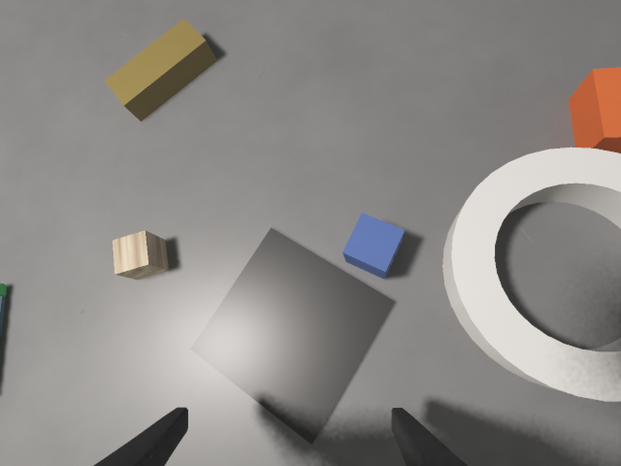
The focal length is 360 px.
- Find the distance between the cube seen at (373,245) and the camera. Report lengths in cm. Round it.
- Around 18 cm.
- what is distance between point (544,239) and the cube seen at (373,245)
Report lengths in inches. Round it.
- Approximately 4 in.
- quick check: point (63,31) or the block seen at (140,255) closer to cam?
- Pretty sure it's the block seen at (140,255).
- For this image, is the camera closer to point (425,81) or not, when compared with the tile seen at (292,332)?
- no
